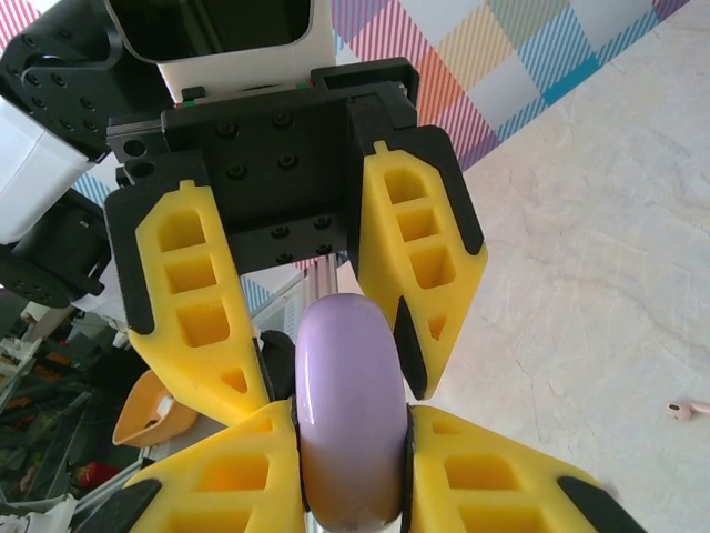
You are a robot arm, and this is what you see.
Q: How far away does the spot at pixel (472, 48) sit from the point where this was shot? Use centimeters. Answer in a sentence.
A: The spot at pixel (472, 48) is at a depth of 62.6 centimeters.
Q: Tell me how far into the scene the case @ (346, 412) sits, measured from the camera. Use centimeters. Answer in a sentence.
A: Seen from the camera, the case @ (346, 412) lies at a depth of 7.4 centimeters.
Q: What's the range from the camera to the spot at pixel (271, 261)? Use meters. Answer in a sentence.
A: The spot at pixel (271, 261) appears at a camera distance of 0.159 meters.
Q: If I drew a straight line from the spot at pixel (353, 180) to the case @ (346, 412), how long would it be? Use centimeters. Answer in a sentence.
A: The 3D distance between the spot at pixel (353, 180) and the case @ (346, 412) comes to 7.7 centimeters.
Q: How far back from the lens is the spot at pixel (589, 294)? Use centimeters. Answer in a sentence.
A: From the viewpoint of this photo, the spot at pixel (589, 294) is 42.8 centimeters away.
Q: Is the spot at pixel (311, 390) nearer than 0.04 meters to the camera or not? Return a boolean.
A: False
